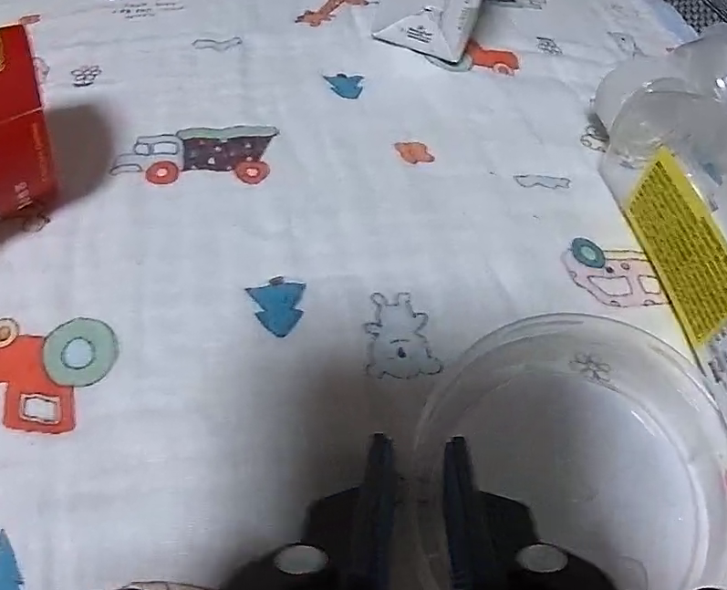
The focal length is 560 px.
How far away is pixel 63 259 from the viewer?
5.90 inches

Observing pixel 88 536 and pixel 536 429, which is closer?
pixel 88 536

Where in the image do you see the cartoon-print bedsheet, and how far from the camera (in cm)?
(231, 201), 16.9 cm

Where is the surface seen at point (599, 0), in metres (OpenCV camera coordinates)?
(0.152, -0.198, 0.313)

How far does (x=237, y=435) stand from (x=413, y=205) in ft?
0.298

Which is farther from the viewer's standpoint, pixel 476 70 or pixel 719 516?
pixel 476 70

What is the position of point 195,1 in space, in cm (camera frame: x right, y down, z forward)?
(-8.5, -14.5, 24.3)

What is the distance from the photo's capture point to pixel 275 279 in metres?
0.154

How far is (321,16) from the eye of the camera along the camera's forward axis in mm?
242

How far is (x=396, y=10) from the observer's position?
0.218 meters

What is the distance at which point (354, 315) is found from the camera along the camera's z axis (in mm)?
151

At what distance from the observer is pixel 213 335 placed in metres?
0.142

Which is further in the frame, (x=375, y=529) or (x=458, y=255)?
(x=458, y=255)

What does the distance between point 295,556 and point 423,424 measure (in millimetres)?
64

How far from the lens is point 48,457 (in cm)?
11.8

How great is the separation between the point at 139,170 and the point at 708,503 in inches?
7.97

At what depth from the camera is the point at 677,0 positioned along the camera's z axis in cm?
88.3

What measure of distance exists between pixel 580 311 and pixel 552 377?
2.7cm

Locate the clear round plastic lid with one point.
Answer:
(581, 449)
